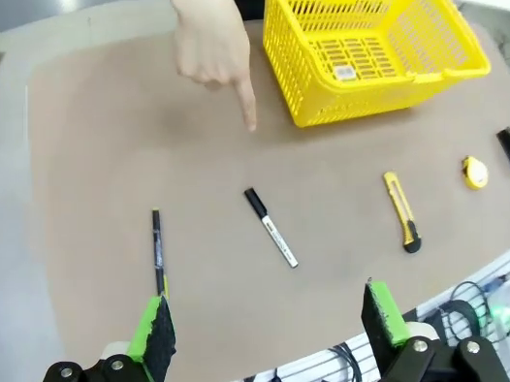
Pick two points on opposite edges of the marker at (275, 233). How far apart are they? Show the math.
Real span: about 13.6 cm
Endpoints: (247, 189), (296, 266)
Span in pixels = sqrt((296 - 247)^2 + (266 - 189)^2) = 91 px
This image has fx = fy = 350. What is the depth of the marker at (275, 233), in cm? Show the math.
Depth = focal length * real span / span in pixels = 350 * 13.6 / 91 = 52.3 cm
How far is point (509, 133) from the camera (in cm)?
64.6
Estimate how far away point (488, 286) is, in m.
0.718
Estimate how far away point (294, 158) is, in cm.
56.2
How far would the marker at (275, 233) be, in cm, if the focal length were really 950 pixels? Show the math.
Depth = focal length * real span / span in pixels = 950 * 13.6 / 91 = 142.0 cm
